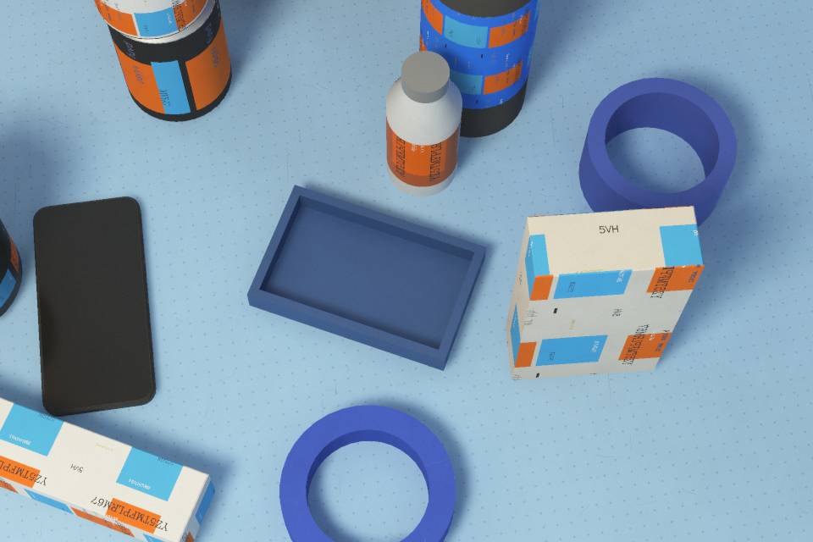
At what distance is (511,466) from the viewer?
0.924 m

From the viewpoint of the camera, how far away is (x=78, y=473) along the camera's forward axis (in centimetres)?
88.0

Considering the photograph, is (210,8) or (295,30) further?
(295,30)

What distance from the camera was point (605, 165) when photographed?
0.957 m

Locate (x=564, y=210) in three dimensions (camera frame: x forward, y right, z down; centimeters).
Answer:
(99.7, 10.8, -4.1)

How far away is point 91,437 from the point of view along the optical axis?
889 mm

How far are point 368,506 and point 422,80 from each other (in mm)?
268

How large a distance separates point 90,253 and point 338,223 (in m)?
0.167

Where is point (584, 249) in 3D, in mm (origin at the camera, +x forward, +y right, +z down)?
(798, 98, -12)

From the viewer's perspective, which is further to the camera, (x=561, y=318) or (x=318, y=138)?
(x=318, y=138)

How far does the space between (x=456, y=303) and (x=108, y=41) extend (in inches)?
12.82

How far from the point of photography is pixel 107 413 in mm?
935

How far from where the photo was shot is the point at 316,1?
1063mm

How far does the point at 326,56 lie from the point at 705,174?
0.281 meters

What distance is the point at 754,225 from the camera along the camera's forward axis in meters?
0.993

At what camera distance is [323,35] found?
1051mm
